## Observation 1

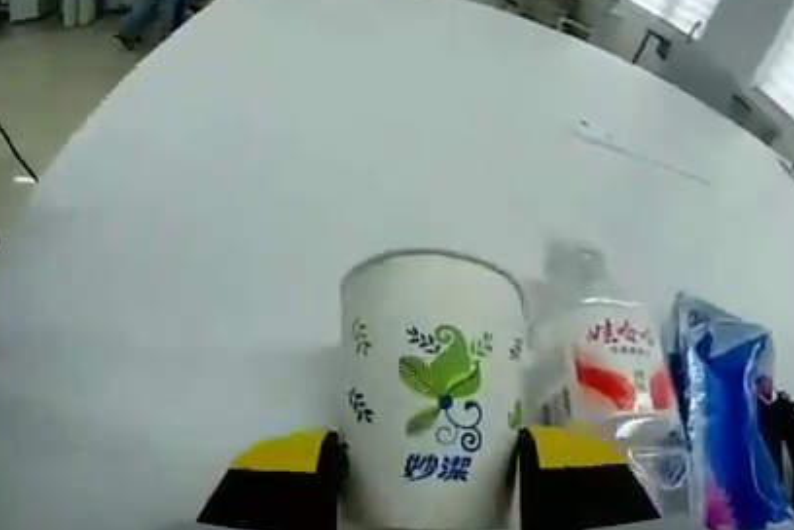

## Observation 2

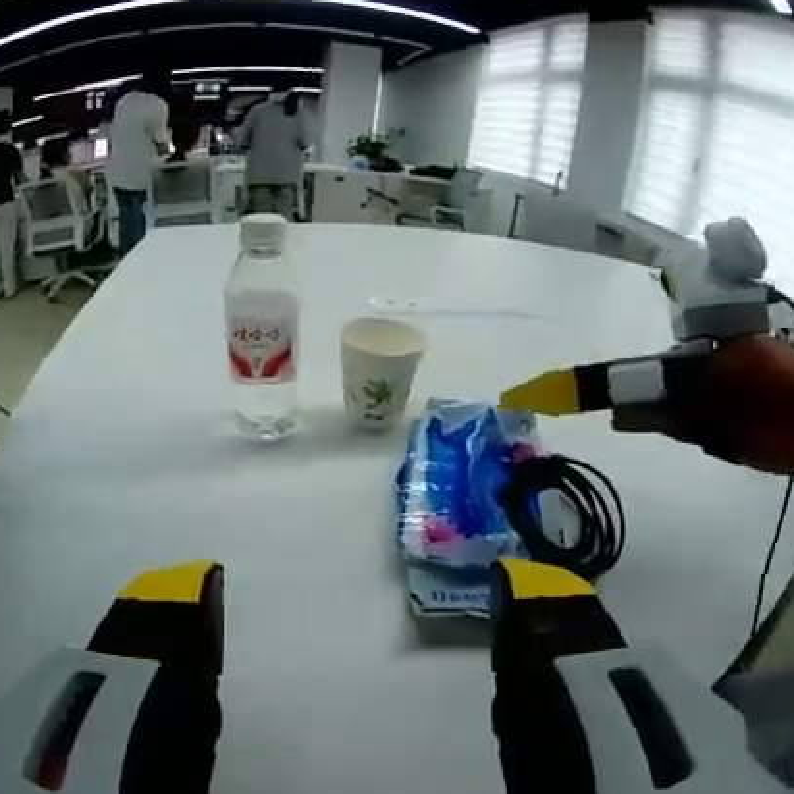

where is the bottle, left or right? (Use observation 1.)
right

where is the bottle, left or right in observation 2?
left

